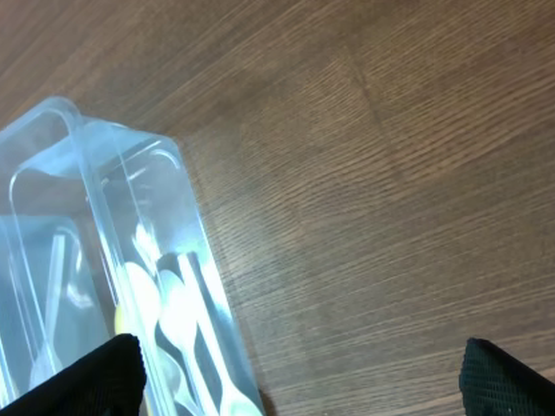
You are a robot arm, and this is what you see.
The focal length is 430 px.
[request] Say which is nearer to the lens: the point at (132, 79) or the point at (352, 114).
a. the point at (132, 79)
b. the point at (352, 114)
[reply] b.
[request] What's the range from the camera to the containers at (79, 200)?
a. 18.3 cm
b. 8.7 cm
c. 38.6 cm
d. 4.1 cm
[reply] c.
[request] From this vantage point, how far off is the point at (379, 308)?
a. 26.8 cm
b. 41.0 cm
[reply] a.
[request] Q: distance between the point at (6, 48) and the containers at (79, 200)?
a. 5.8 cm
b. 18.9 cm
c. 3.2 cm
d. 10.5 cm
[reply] b.
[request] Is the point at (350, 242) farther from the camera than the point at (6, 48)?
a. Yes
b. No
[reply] b.
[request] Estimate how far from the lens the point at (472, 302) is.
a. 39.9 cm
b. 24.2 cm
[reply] b.
